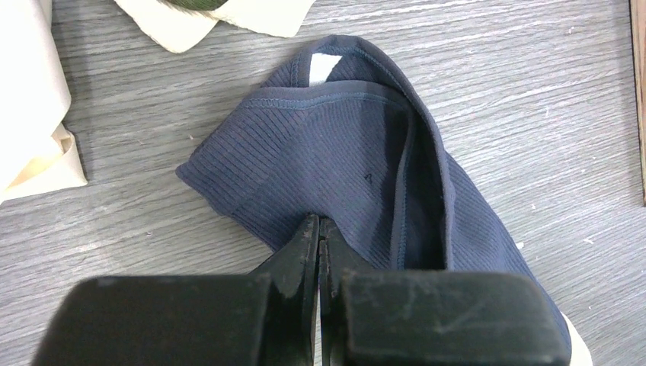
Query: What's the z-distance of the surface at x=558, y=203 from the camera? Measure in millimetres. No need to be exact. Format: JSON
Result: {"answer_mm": 204}
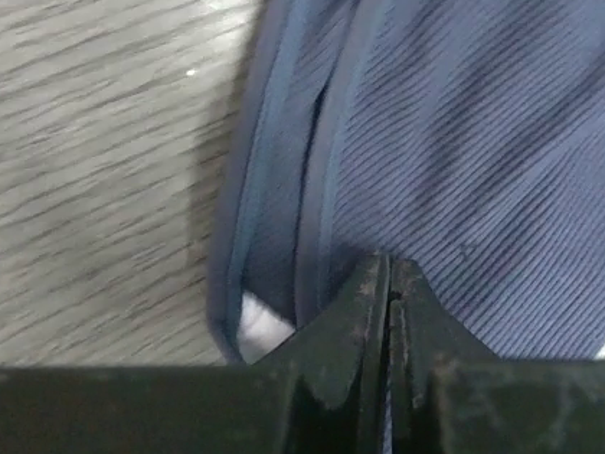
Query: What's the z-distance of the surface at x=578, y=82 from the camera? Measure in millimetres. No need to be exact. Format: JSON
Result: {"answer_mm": 152}
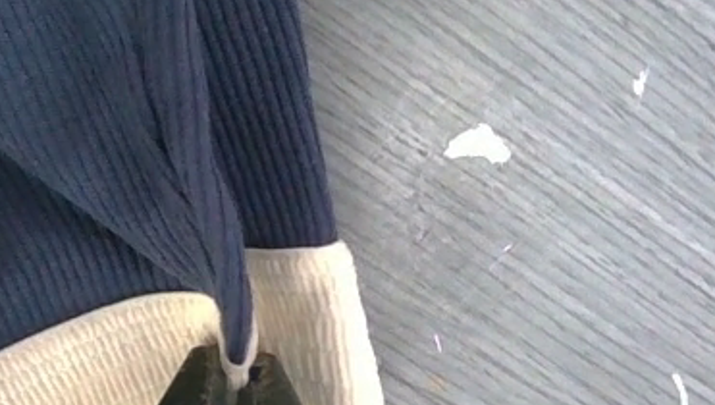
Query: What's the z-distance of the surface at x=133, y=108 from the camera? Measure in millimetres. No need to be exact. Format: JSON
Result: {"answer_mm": 131}
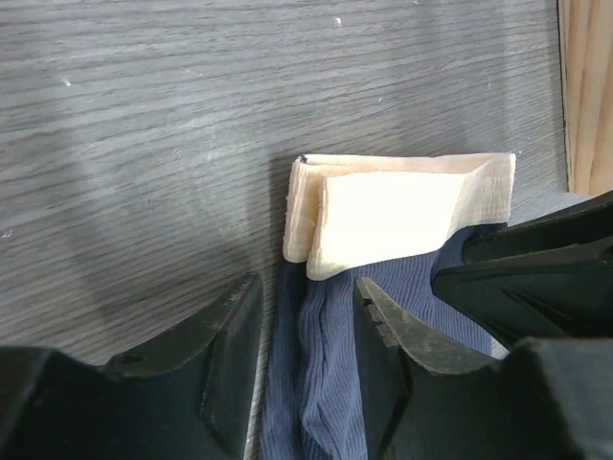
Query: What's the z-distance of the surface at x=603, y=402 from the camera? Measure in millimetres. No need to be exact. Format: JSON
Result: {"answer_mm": 31}
